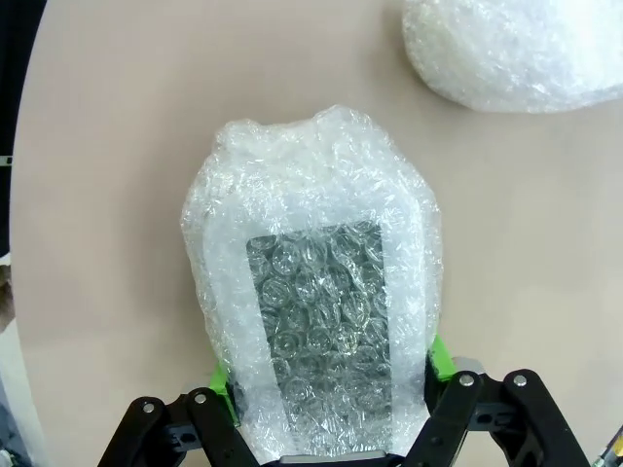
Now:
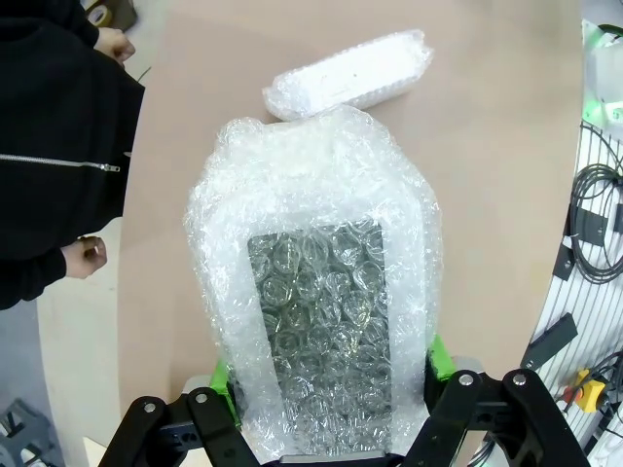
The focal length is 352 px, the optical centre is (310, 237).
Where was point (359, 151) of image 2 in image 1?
moved
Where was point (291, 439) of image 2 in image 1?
moved
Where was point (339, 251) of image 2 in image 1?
moved
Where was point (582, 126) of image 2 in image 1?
out of view
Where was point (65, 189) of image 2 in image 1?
out of view
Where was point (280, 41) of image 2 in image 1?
out of view
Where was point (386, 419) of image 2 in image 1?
moved
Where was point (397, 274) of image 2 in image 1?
moved
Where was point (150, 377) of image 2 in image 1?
out of view
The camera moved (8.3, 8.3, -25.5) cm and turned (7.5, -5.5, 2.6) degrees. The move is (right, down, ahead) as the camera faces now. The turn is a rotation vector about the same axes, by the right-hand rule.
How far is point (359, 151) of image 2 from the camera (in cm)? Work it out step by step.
In image 1: it moved, so can't triangulate
Depth: about 10.0 cm
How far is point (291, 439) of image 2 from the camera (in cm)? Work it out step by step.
In image 1: it moved, so can't triangulate
Depth: about 11.8 cm
